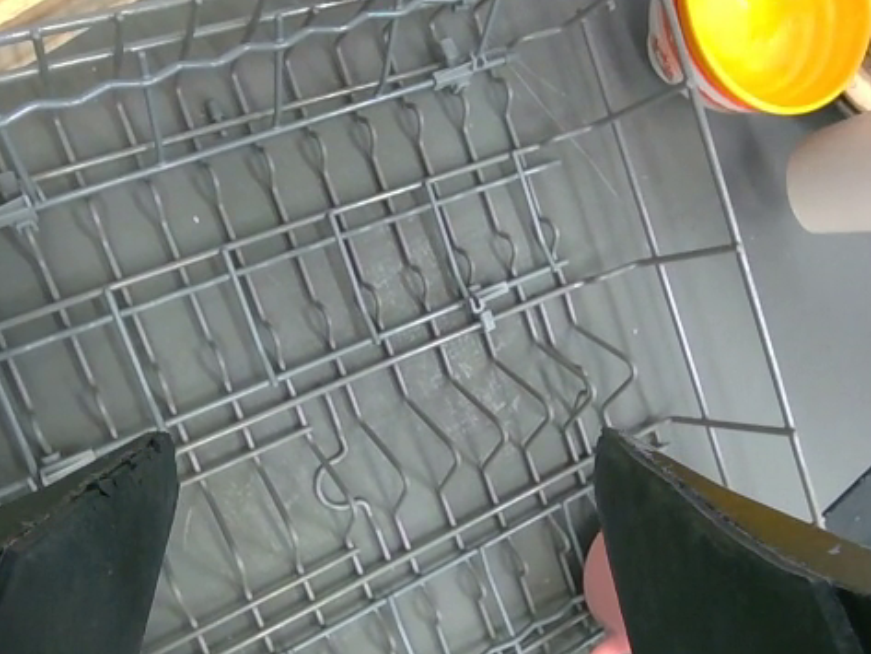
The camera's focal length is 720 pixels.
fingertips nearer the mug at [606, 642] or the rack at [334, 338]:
The rack
